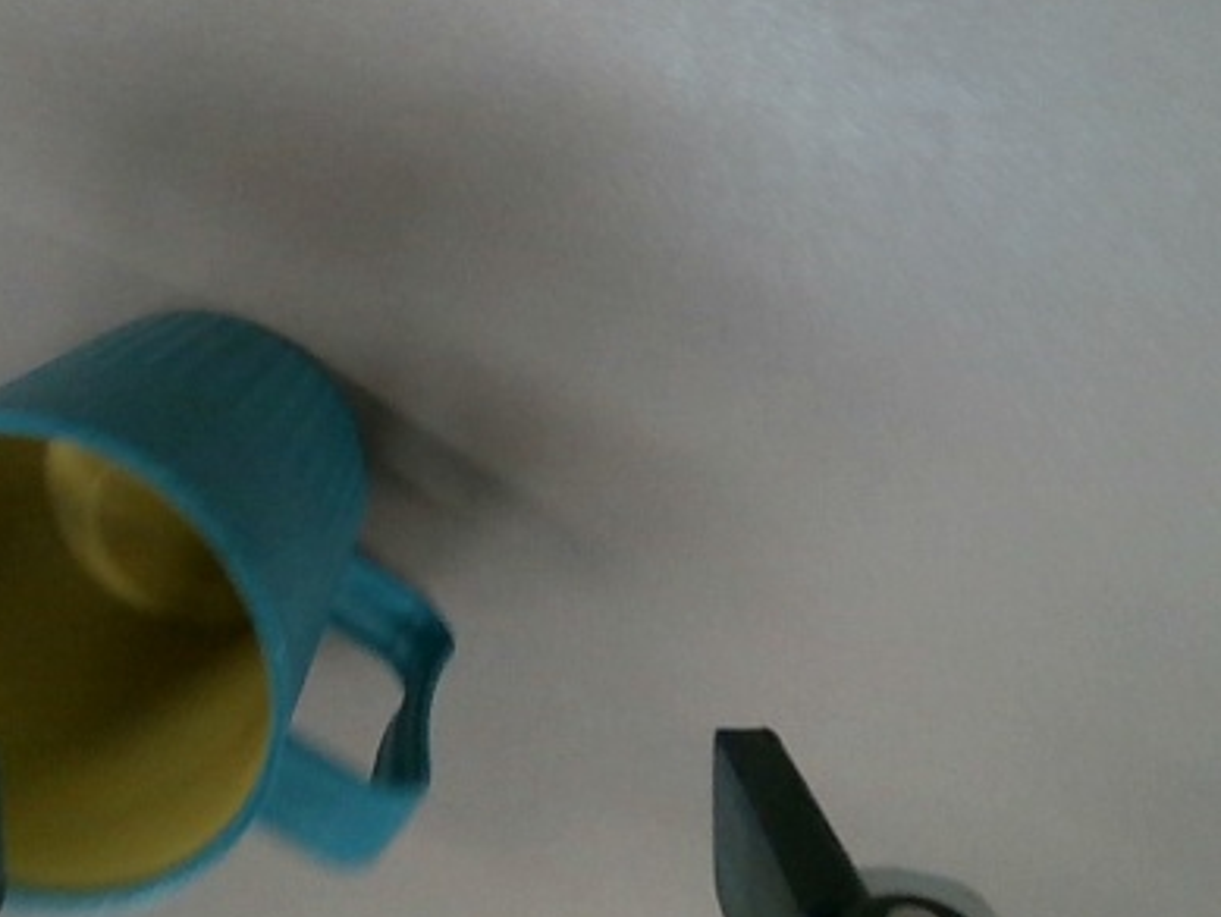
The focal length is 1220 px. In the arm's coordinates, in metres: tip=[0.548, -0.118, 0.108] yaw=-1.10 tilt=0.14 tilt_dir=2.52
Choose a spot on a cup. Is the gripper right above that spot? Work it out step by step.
Cup: at (98, 588)
Where the gripper would land: (447, 488)
Offset right in the image ~ -0.079 m
Offset up in the image ~ -0.023 m
Image right, in the arm's axes = (cos(yaw), sin(yaw)) = (cos(-1.10), sin(-1.10)) = (0.454, -0.891)
Image up, in the arm's axes = (-sin(yaw), cos(yaw)) = (0.891, 0.454)
Move = offset right * image right + offset up * image up = -0.079 * (0.454, -0.891) + (-0.023) * (0.891, 0.454) = (-0.056, 0.060) m
New position = tip + move = (0.548, -0.118) + (-0.056, 0.060) = (0.492, -0.058) m
Distance to move = sqrt((-0.056)**2 + 0.060**2) = 0.082 m
Lined up (within 0.02 m)? 0.082 >= 0.02, so no
